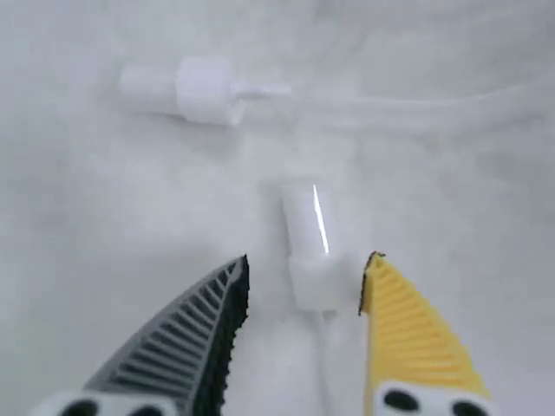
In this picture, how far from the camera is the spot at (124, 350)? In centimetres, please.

8.8 cm

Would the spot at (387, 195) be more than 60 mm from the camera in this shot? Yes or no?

yes

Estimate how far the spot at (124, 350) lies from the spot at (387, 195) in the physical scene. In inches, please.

4.0 in

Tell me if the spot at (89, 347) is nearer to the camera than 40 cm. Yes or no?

yes

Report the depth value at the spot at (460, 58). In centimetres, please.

13.8 cm

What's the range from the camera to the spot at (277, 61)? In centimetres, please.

14.5 cm

